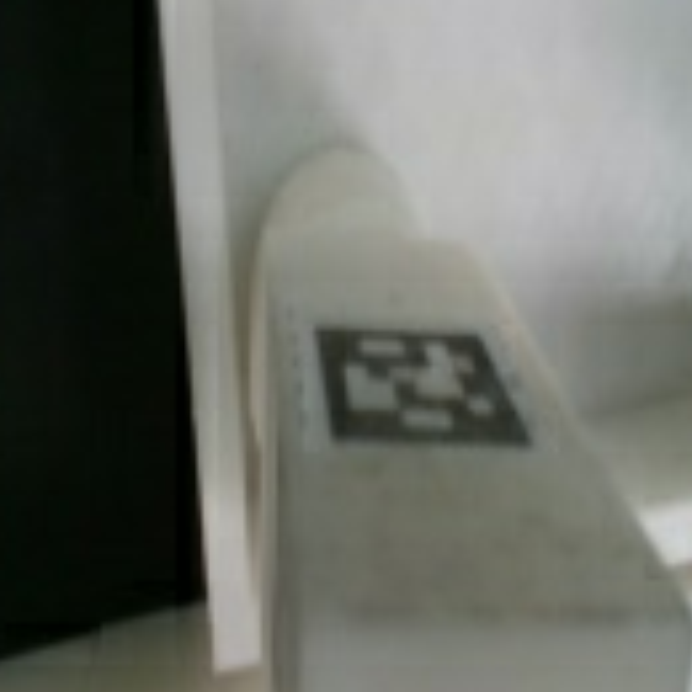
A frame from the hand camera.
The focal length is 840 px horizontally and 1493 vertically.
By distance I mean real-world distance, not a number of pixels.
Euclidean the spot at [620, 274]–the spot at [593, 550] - 10.0 centimetres
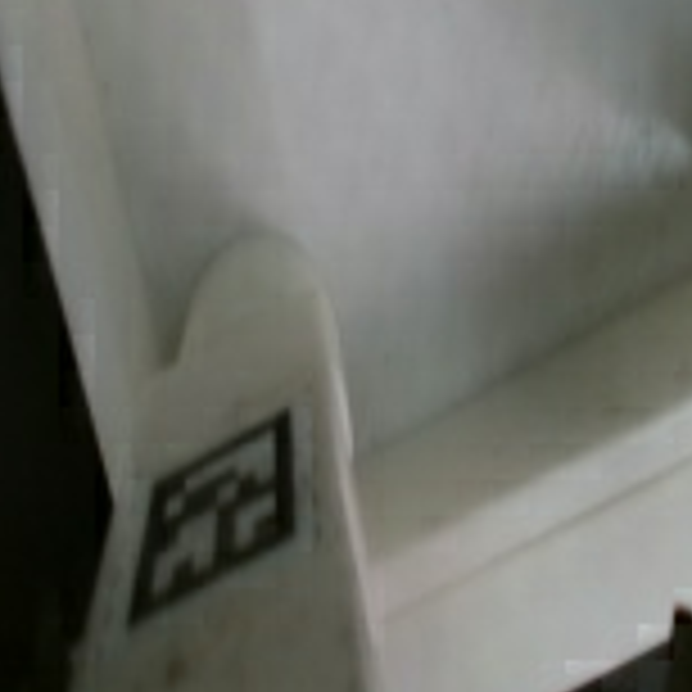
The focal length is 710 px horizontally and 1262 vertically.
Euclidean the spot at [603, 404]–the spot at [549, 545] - 1.9 centimetres
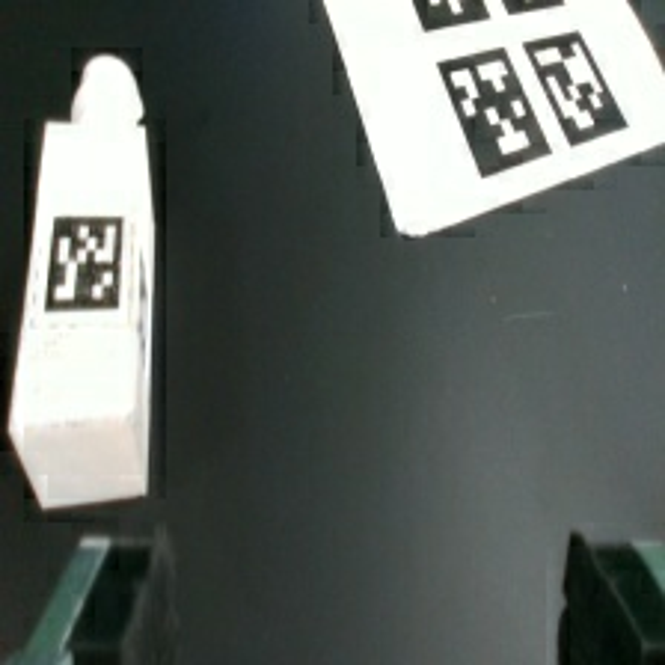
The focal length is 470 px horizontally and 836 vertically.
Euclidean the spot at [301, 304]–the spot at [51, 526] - 9.2 centimetres
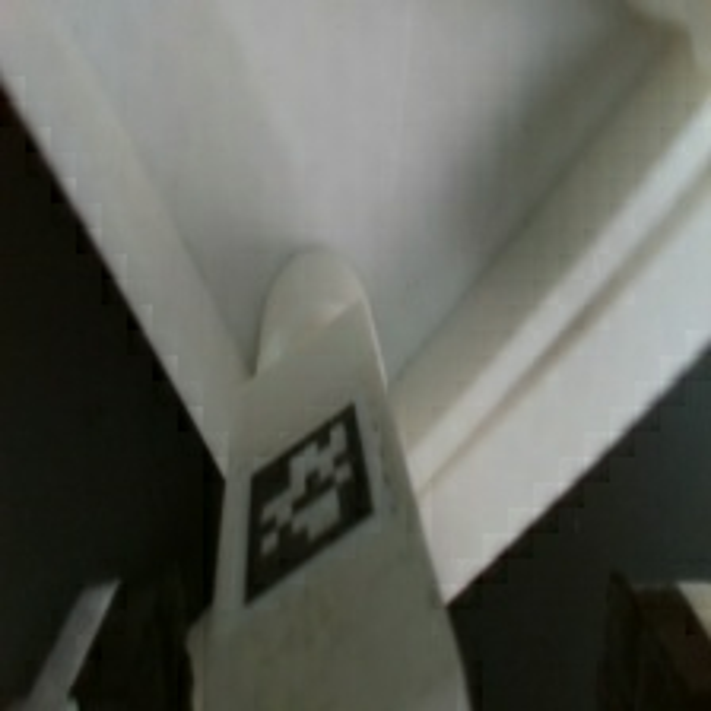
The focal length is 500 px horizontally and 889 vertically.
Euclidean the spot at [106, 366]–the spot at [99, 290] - 1.3 centimetres
